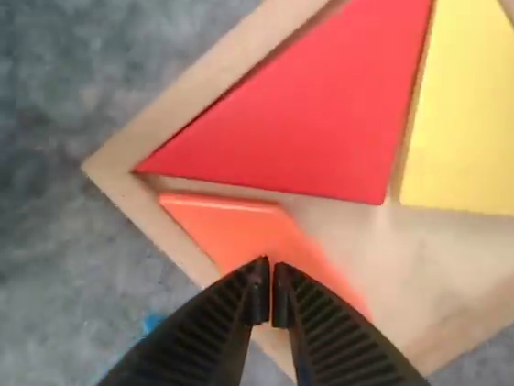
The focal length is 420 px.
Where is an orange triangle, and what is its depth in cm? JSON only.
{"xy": [235, 230], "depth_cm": 12.3}
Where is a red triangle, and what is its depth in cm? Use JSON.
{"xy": [312, 125], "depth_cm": 11.3}
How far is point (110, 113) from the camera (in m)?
0.117
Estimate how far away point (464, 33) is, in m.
0.106
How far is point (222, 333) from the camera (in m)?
0.095
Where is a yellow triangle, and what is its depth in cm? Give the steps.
Position in the image: (493, 146)
Edge pixels: (492, 213), (512, 25)
Size in pixels = √((512 − 492)² + (213 − 25)²) = 189 px
Physical size ≈ 5.0 cm
Depth = focal length × physical size ÷ size in pixels = 420 × 5.0 ÷ 189 = 11.1 cm
